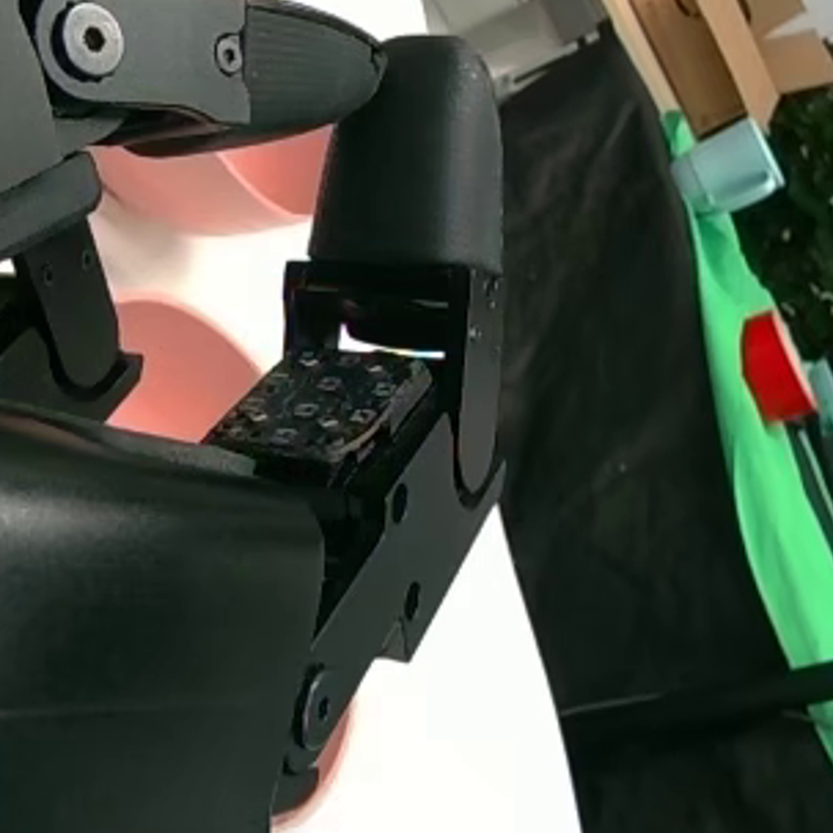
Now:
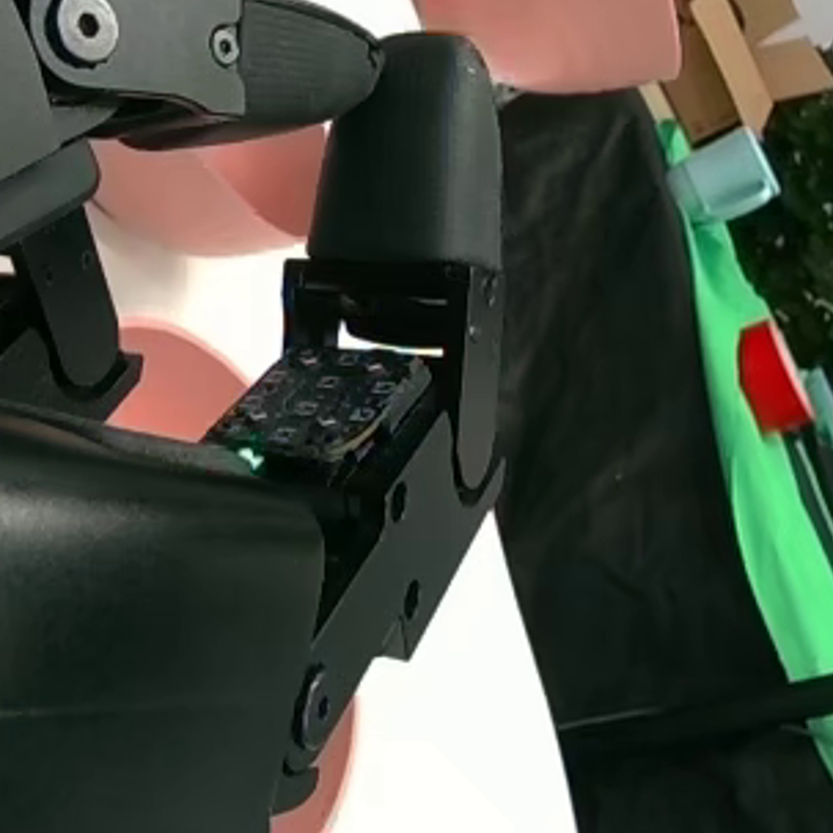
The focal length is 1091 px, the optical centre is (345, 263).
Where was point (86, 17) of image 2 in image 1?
moved
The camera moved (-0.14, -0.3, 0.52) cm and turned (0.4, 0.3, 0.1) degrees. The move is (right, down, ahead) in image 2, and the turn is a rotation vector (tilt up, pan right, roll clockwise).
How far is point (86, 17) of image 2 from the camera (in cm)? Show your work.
Match in image 1: it moved, so can't triangulate
Depth: about 8.8 cm
